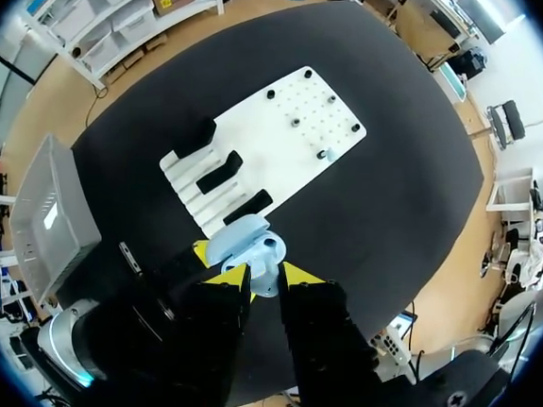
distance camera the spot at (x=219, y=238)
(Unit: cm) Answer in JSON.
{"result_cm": 13}
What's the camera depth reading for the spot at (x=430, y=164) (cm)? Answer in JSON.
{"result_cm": 31}
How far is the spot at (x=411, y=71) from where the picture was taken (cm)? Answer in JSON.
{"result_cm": 31}
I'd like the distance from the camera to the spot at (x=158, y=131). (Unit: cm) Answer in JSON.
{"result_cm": 27}
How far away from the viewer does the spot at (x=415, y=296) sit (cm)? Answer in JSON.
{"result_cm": 30}
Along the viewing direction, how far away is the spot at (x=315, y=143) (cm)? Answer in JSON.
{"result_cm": 28}
